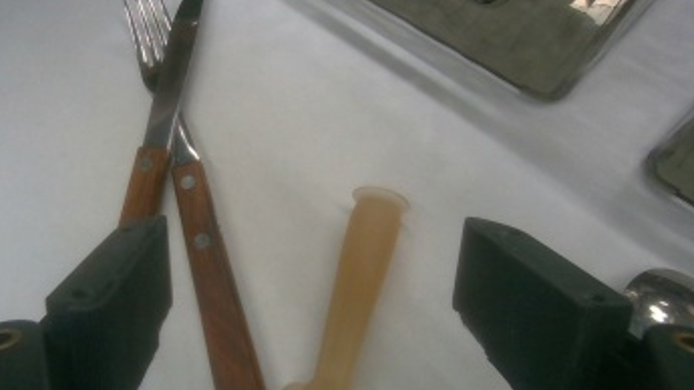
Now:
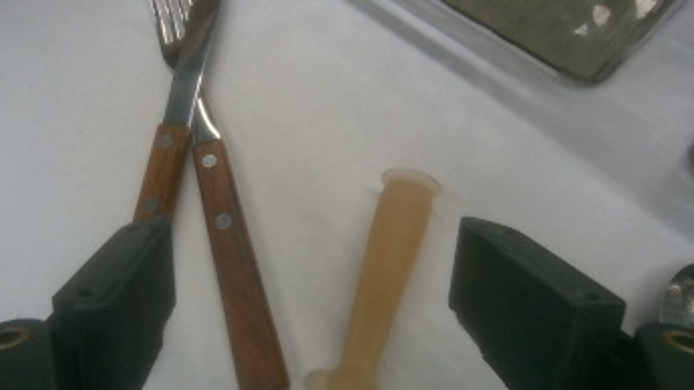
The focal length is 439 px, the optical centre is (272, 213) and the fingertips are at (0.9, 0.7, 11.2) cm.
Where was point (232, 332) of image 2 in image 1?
[211, 349]
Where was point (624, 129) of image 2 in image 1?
[583, 143]
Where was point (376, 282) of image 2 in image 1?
[348, 298]
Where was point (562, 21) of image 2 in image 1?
[521, 42]
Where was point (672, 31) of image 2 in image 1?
[625, 49]
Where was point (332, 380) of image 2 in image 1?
out of view
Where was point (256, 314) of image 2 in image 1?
[234, 331]
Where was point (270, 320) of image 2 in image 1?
[248, 336]
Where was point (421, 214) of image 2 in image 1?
[390, 230]
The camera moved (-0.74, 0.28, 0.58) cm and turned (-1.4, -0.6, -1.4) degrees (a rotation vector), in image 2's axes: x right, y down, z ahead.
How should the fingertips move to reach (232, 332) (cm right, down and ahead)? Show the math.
Match in image 1: (211, 349)
Lens distortion: small
Corrected for the turn = (211, 349) rotated by (1.4, 0.6, 1.4) degrees = (213, 336)
Shift in x = 213 - 232 = -19 px
Pixels from centre = 213 - 272 = -59 px
Depth = (focal length * move right - pixels from centre * move ahead) / shift = (439 * (-0.74) - (-59) * 0.58) / (-19) = (-324.86 - (-34.22)) / (-19) = -290.64 / (-19) = 15.3 cm
Right of the camera = (x - centre x) * depth / focal length = (232 - 272) * 15.3 / 439 = -1.4 cm
Down from the camera = (y - centre y) * depth / focal length = (332 - 213) * 15.3 / 439 = 4.1 cm
Offset = (right, down, depth) - fingertips = (-1.4, 4.1, 15.3) - (0.9, 0.7, 11.2) = (-2.3, 3.4, 4.1) cm
Between the fingers? no
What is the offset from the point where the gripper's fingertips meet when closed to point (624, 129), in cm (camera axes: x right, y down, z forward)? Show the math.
Match in image 1: (583, 143)
Lens distortion: small
Corrected for the turn = (583, 143) rotated by (1.4, 0.6, 1.4) degrees = (593, 139)
Shift in x = 593 - 624 = -31 px
Pixels from centre = 593 - 272 = 321 px
Depth = (focal length * move right - pixels from centre * move ahead) / shift = (439 * (-0.74) - 321 * 0.58) / (-31) = (-324.86 - 186.18) / (-31) = -511.04 / (-31) = 16.5 cm
Right of the camera ≈ 13.4 cm
Down from the camera ≈ -3.2 cm
Offset = (right, down, depth) - fingertips = (13.4, -3.2, 16.5) - (0.9, 0.7, 11.2) = (12.5, -3.9, 5.3) cm
Between the fingers? no
